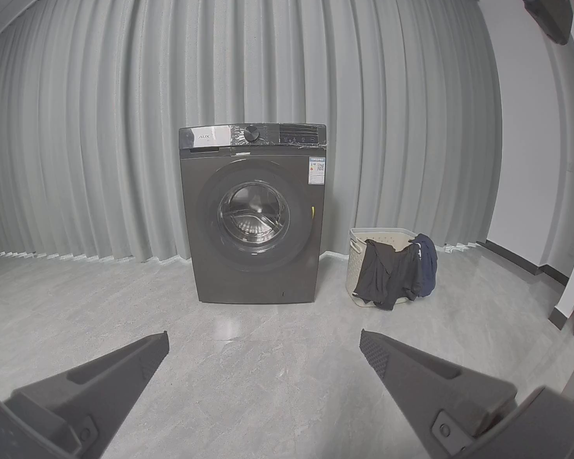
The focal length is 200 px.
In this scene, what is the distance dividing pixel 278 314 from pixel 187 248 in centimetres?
85.2

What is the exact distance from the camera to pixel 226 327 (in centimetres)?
82.0

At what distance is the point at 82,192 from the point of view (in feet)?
3.573

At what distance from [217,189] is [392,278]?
34.14 inches

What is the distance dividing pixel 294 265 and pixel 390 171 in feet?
3.571

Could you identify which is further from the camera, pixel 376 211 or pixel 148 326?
pixel 376 211

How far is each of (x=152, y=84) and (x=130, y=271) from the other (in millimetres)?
1312

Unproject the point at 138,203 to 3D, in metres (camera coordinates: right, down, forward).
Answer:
(-1.049, -0.191, 1.213)

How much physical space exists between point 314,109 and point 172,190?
42.90 inches

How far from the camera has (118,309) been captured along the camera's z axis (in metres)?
0.802

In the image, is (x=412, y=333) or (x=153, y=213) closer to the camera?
(x=412, y=333)

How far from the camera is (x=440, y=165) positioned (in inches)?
56.94

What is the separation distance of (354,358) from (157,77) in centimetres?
190.7

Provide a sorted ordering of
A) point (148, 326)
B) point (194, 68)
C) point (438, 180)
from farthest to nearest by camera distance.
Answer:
point (438, 180) > point (194, 68) > point (148, 326)

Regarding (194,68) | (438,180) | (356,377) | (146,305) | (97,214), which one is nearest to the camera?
(356,377)

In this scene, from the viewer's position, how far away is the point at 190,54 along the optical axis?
0.969 metres

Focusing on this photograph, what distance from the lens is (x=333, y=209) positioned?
1485mm

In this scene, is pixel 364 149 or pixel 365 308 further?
pixel 364 149

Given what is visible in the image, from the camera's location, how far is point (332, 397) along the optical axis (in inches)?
21.32

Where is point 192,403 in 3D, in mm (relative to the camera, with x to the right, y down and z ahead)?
(-282, 554, 471)

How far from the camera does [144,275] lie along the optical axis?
1140 millimetres

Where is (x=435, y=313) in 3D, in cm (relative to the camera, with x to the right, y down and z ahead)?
(79.9, 43.6, 91.5)

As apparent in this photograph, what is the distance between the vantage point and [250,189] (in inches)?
32.22
